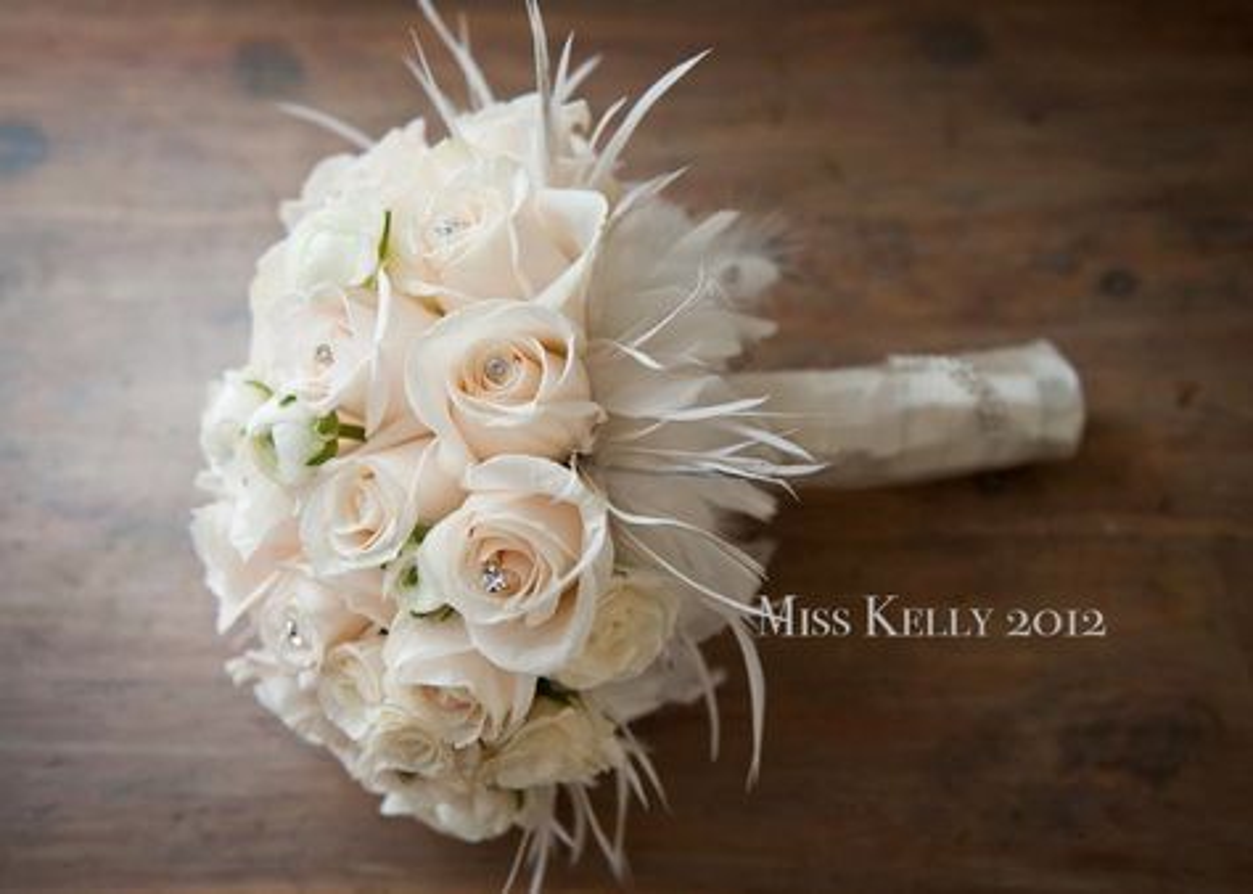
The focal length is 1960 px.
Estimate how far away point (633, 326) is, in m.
0.604
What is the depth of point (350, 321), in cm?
57.5
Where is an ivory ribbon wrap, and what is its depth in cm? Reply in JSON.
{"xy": [929, 413], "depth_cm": 74.1}
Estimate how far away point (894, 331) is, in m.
0.793
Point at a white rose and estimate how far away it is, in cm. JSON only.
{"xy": [493, 234], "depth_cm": 57.5}
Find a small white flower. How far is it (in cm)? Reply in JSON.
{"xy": [292, 440], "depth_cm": 56.7}
